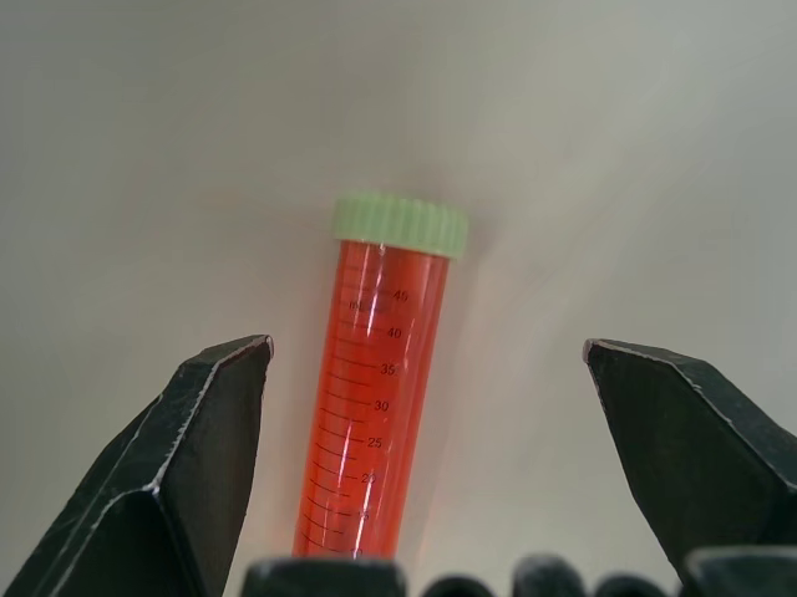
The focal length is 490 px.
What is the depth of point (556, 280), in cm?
14.5
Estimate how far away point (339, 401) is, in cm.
13.0
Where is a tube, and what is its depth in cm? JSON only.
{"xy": [372, 398], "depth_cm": 12.9}
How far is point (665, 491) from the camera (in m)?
0.07
